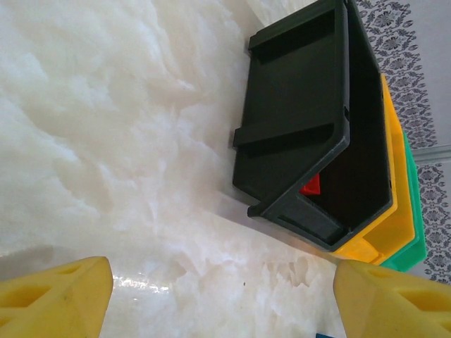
**Compared with the jaws, is the black bin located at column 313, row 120 on the left or the right?**
right

**What's the camera depth reading for the black bin?**
6.1 inches

